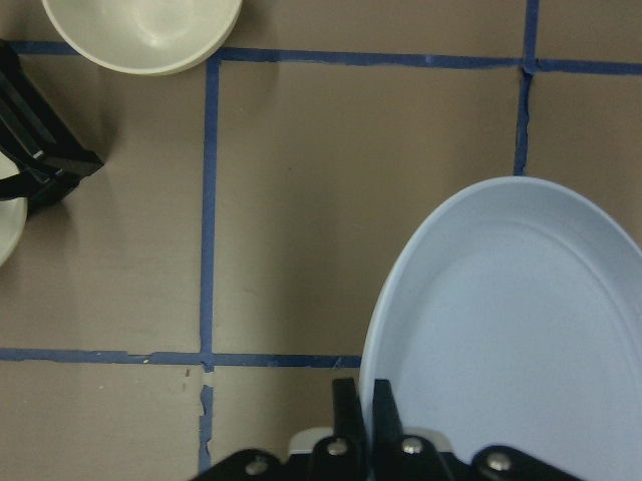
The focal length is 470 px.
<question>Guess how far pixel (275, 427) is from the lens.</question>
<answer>Around 379 millimetres</answer>
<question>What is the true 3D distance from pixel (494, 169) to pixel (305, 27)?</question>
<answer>Around 185 millimetres</answer>
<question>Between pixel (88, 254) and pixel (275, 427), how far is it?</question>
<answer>Around 204 millimetres</answer>
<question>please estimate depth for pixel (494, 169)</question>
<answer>Around 370 millimetres</answer>
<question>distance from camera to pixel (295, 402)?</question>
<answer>Around 378 millimetres</answer>
